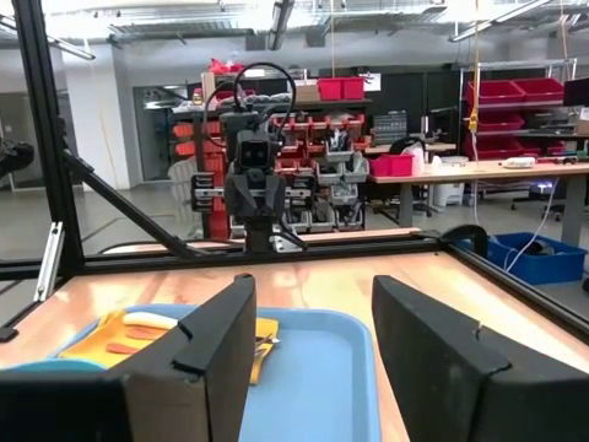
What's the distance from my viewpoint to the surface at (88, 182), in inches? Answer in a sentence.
The distance between the lens and the surface at (88, 182) is 28.0 inches.
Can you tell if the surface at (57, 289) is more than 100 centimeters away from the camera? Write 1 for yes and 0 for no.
0
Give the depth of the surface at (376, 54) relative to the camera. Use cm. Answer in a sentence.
The surface at (376, 54) appears at a camera distance of 515.9 centimeters.
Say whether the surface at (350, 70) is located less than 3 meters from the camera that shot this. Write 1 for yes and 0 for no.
0
